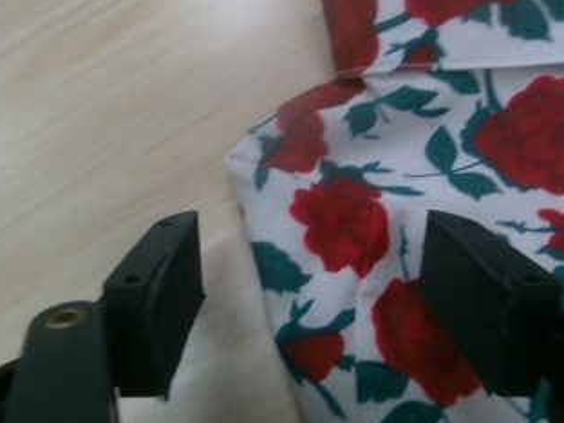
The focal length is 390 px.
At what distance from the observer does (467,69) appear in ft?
0.355

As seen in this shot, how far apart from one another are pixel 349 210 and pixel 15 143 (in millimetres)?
120

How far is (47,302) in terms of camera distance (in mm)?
115

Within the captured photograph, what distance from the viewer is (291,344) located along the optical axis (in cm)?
9.3

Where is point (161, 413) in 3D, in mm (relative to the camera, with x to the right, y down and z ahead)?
(-32, 53, 102)

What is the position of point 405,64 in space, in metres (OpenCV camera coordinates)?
(0.035, -0.041, 0.111)

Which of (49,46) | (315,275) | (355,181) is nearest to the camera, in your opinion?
(315,275)

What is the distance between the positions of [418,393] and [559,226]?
64mm

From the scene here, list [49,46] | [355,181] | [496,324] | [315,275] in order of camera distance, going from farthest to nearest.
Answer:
[49,46] → [355,181] → [315,275] → [496,324]

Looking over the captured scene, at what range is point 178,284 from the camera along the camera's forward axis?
78 millimetres

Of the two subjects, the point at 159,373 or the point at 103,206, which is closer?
the point at 159,373

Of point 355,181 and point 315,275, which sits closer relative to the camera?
point 315,275

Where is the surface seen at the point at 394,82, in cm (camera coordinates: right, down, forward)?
(3.2, -3.6, 11.1)

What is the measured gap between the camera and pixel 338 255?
0.314 feet

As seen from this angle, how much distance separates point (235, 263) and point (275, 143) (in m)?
0.038

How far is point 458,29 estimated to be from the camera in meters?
0.106

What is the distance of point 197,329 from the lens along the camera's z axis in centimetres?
10.9

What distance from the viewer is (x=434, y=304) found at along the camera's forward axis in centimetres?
8.3

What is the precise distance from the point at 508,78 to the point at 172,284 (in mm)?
104

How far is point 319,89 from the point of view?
0.123 meters

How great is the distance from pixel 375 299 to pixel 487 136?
61 mm

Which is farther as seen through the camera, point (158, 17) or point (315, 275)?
point (158, 17)

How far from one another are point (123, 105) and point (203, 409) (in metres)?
0.103
